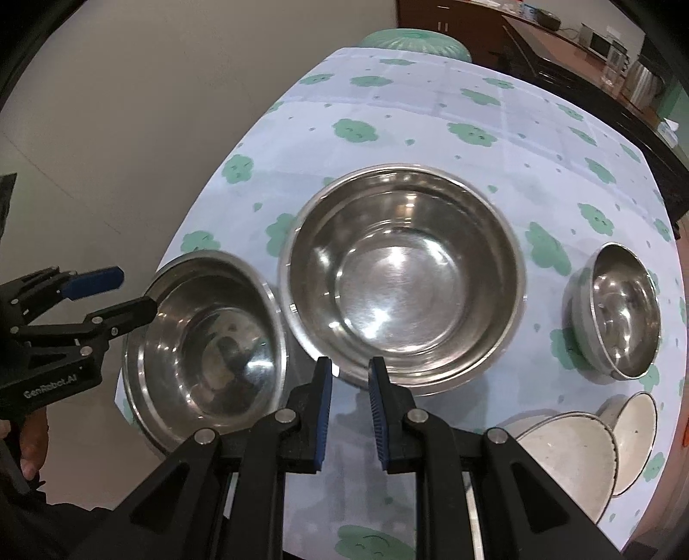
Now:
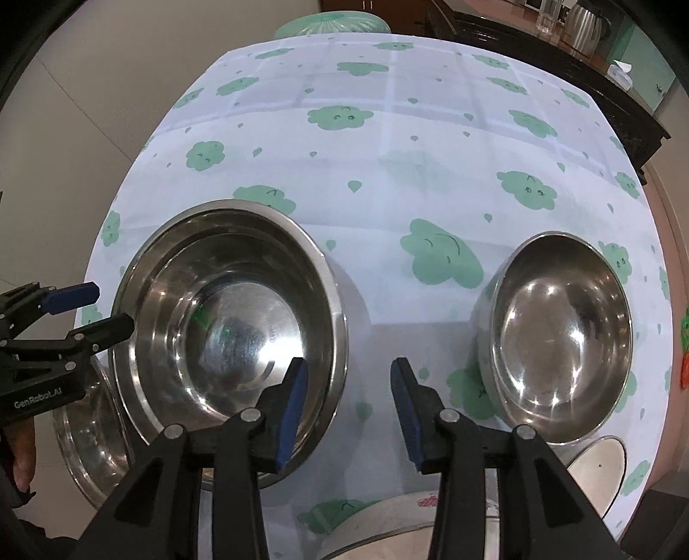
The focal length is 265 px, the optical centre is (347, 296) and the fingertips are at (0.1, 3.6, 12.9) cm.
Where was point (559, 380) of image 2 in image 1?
[618, 341]
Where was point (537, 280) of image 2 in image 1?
[605, 274]
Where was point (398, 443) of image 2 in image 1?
[523, 376]
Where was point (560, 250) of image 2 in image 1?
[619, 257]
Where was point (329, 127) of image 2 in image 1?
[467, 140]
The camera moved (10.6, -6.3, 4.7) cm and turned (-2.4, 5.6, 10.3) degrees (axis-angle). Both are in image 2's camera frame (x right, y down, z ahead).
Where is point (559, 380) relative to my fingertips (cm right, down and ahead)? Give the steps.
Same point in image 1: (618, 341)
Lens distortion: too large to triangulate
Depth by eye ≈ 12.8 cm
Right of the camera ≈ 14.2 cm
Down from the camera ≈ 5.6 cm
Offset = (right, down, depth) - fingertips = (14.2, 5.6, 12.8) - (0.1, 3.6, 12.9) = (14.1, 2.0, -0.1) cm
Would the fingertips close on that exact spot? no
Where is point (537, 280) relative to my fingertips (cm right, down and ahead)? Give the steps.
Same point in image 1: (605, 274)
Lens distortion: too large to triangulate
Depth by eye ≈ 14.0 cm
Right of the camera ≈ 12.4 cm
Down from the camera ≈ -1.0 cm
Offset = (right, down, depth) - fingertips = (12.4, -1.0, 14.0) - (0.1, 3.6, 12.9) = (12.3, -4.6, 1.1) cm
Would the fingertips close on that exact spot? no
